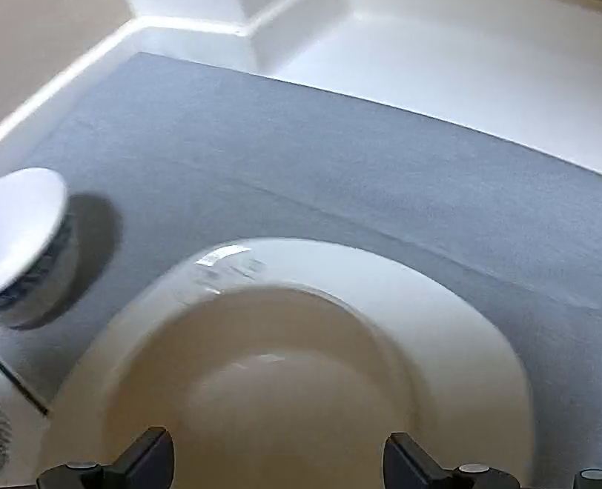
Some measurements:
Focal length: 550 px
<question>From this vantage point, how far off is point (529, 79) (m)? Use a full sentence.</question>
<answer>Measured from the camera, point (529, 79) is 0.410 m away.</answer>
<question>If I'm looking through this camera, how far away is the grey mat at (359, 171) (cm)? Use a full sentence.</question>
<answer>Along the camera's viewing axis, the grey mat at (359, 171) is 37.1 cm out.</answer>
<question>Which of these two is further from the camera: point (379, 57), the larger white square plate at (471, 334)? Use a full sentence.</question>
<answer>Of the pair point (379, 57) and the larger white square plate at (471, 334), the one farther out is point (379, 57).</answer>
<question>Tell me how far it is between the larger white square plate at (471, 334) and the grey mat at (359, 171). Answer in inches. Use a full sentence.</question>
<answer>The straight-line distance between the larger white square plate at (471, 334) and the grey mat at (359, 171) is 6.3 in.</answer>
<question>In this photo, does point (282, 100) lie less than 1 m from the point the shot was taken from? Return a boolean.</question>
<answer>True</answer>
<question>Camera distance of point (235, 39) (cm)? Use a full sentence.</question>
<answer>Point (235, 39) sits 45.7 cm from the camera.</answer>
